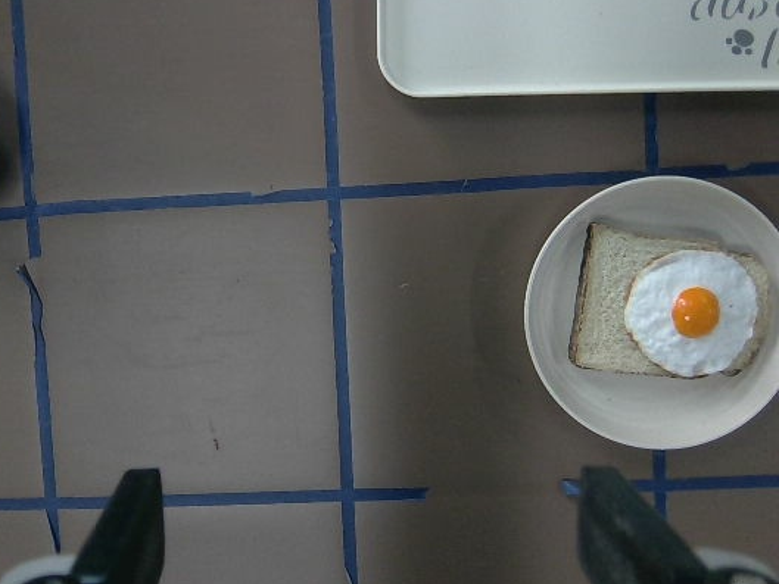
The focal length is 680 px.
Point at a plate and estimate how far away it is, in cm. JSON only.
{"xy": [639, 411], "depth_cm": 51.3}
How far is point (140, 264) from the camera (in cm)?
54.0
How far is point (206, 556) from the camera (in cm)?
54.9
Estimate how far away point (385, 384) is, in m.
0.533
